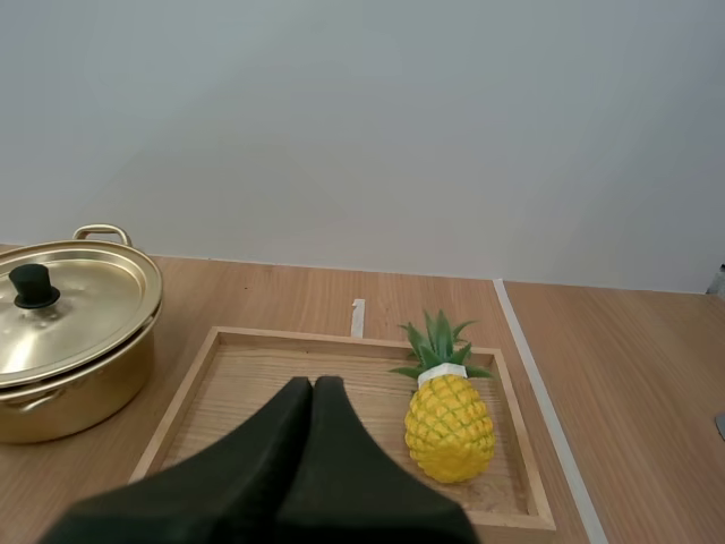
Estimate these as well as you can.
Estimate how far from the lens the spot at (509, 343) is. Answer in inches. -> 17.2 inches
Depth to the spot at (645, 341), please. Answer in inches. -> 17.7 inches
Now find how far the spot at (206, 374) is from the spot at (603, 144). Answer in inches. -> 17.3 inches
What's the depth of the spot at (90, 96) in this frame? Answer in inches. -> 17.2 inches
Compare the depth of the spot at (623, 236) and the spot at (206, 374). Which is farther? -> the spot at (623, 236)
